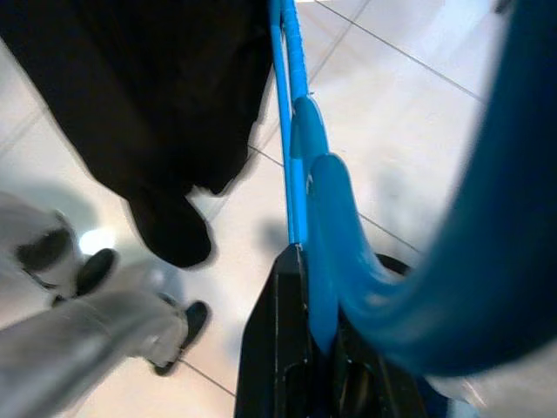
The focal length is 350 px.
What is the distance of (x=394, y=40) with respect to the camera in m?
0.945

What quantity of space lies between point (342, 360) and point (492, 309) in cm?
2.9

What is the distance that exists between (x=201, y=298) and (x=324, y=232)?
0.749 meters

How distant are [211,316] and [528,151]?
0.783 metres

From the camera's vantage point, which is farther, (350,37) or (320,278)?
(350,37)

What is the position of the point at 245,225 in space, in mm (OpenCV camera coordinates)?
(-70, 57, 800)

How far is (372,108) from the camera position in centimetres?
90.0

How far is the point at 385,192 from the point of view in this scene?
85.6cm

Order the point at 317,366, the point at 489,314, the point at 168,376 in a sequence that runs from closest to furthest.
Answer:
the point at 489,314, the point at 317,366, the point at 168,376

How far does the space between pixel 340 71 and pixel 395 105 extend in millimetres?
167

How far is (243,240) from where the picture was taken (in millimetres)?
790

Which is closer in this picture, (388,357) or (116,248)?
(388,357)

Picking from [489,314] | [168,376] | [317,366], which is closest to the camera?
[489,314]

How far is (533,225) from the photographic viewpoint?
42 mm

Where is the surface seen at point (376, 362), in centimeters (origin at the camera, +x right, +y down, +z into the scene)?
(1.8, 2.9, 6.2)

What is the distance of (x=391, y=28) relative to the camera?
0.950 meters

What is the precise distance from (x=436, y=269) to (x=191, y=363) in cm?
79.3

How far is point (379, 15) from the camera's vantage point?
95.4cm

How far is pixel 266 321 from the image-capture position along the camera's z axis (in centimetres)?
6.9

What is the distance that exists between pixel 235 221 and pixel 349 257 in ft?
2.450

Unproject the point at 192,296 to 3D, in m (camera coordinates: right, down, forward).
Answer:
(-0.182, 0.210, 0.762)

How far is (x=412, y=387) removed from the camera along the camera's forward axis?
6.2 centimetres

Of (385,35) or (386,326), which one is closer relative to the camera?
(386,326)
